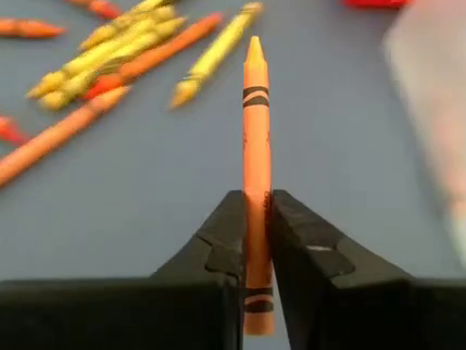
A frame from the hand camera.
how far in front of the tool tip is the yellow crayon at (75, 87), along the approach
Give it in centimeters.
about 8.1 centimeters

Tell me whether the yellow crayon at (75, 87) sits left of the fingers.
yes

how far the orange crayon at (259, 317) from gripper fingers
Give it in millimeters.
about 30 millimeters

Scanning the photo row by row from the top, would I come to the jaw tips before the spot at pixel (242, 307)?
yes

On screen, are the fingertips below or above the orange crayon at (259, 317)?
above

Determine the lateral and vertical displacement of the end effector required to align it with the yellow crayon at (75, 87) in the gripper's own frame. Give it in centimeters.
left: 8.7 centimeters, up: 2.5 centimeters

